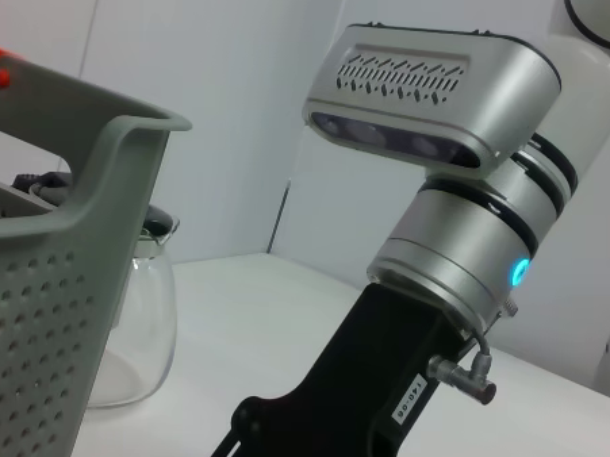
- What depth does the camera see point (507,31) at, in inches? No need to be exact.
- roughly 36 inches
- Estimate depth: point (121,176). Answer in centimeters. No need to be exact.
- roughly 31 centimeters
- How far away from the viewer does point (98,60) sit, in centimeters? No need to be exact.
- roughly 65 centimeters
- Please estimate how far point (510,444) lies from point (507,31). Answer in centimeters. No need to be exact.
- roughly 47 centimeters
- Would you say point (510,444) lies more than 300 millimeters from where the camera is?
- yes
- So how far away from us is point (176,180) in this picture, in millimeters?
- roughly 804 millimeters
